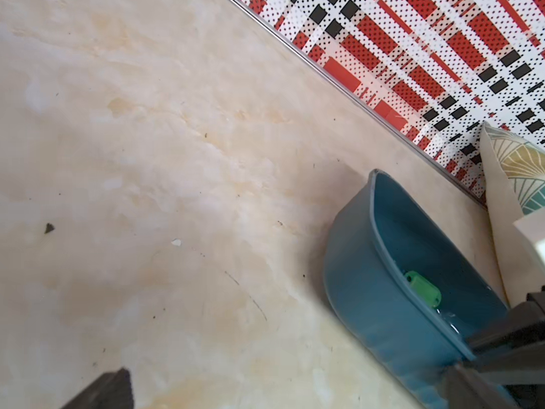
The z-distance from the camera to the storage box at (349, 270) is 247 mm.
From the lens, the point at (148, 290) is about 221 mm away.
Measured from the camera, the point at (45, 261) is 195 mm away.
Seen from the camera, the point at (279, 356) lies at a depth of 253 mm.
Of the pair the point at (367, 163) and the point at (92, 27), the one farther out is the point at (367, 163).
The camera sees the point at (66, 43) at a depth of 263 mm.
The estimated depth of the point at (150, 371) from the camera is 202 mm.
